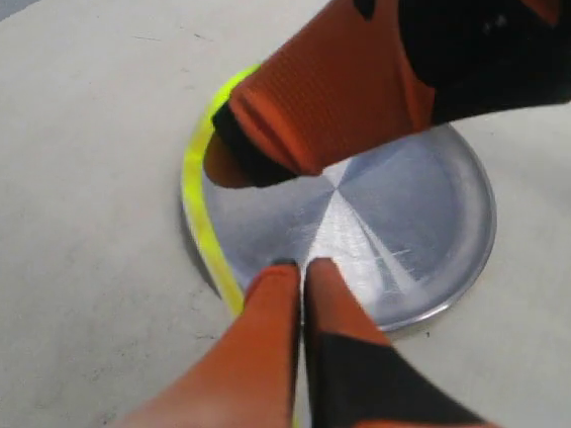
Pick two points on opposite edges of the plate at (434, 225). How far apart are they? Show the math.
True span: about 25.7 cm
Opposite edges: (182, 173), (485, 262)
Apparent span = sqrt((485 - 182)^2 + (262 - 173)^2) = 316 px
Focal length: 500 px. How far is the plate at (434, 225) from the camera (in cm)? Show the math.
Distance = focal length * true span / apparent span = 500 * 25.7 / 316 = 40.7 cm
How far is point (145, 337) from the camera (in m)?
0.348
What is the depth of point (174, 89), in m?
0.504
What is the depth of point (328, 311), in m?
0.090
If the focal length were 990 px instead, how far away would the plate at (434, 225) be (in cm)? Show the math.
Distance = focal length * true span / apparent span = 990 * 25.7 / 316 = 80.5 cm
